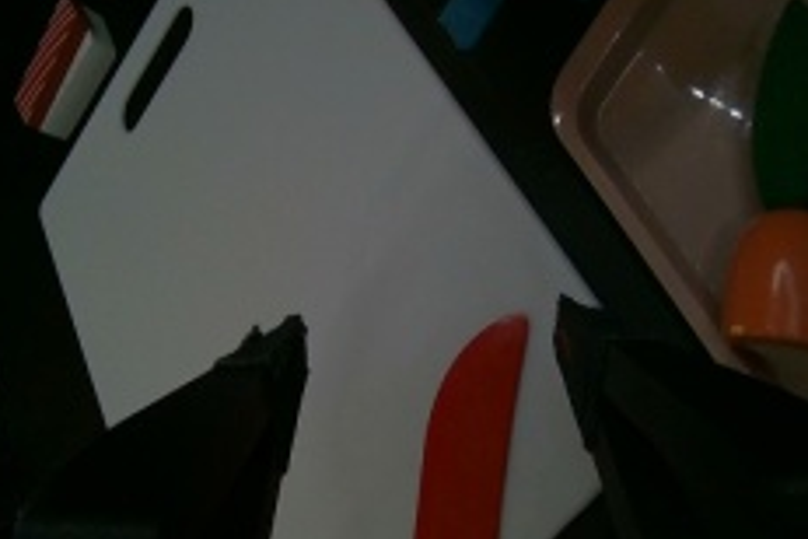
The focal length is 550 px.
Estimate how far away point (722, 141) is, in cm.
24.4
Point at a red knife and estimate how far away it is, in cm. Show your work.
Location: (470, 432)
Opposite edges: (416, 508), (499, 518)
Size in pixels = sqrt((499 - 416)^2 + (518 - 508)^2) = 84 px
Actual size: about 4.3 cm
Distance = focal length * actual size / size in pixels = 550 * 4.3 / 84 = 28.2 cm
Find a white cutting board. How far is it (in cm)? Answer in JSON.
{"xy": [302, 152], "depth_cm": 35.8}
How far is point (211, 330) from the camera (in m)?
0.38
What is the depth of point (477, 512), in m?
0.27
